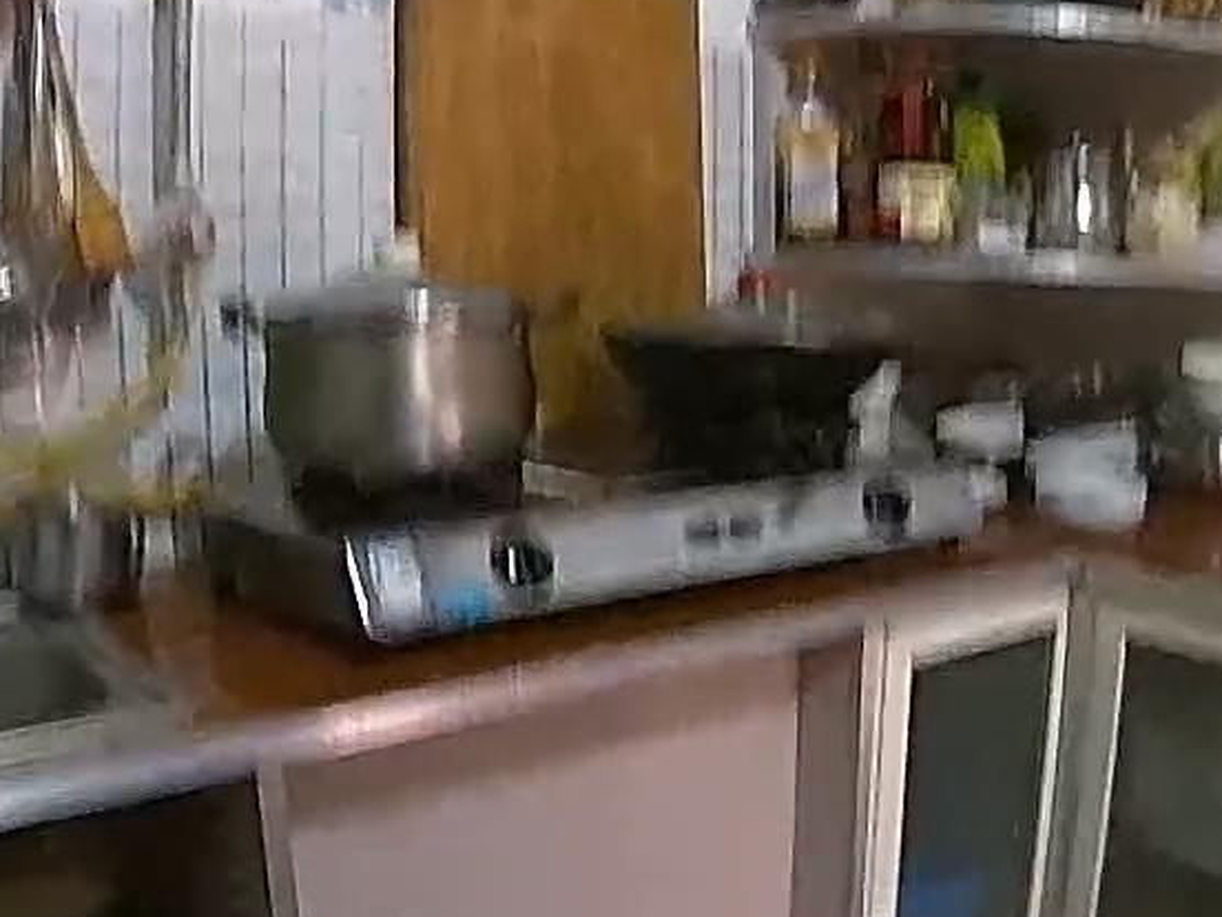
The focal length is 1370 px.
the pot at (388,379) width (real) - 241mm
